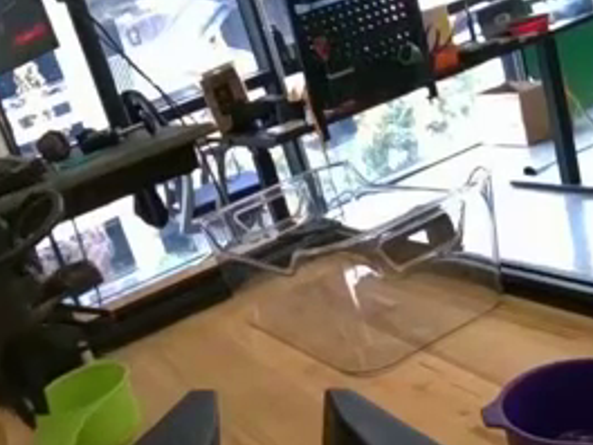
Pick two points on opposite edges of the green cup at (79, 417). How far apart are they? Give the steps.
True span ≈ 8.1 cm
Endpoints: (36, 440), (132, 391)
Span in pixels = √((132 − 36)² + (440 − 391)²) = 108 px
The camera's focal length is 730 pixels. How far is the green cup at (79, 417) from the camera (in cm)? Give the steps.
Distance from the camera = focal length × true span / span in pixels = 730 × 8.1 / 108 = 54.8 cm
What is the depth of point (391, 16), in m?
2.38
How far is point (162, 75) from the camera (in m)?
3.54
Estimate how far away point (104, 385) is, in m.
0.59
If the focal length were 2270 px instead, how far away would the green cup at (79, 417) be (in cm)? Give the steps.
Distance from the camera = focal length × true span / span in pixels = 2270 × 8.1 / 108 = 170.2 cm
